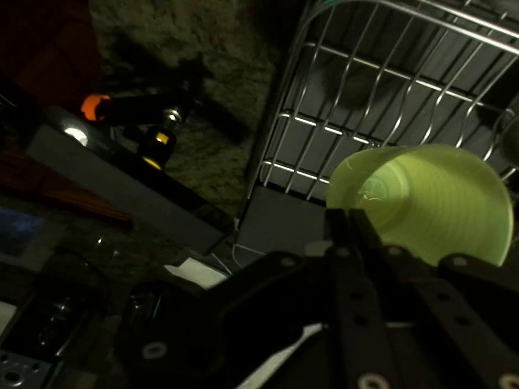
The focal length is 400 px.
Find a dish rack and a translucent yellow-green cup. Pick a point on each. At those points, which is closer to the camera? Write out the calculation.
Dish rack: pixel (407, 71), depth ≈ 37.3 cm
Translucent yellow-green cup: pixel (429, 192), depth ≈ 23.3 cm
Comparison: 23.3 < 37.3
Answer: translucent yellow-green cup
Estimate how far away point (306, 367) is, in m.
0.083
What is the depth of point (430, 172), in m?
0.227
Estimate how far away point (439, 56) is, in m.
0.358
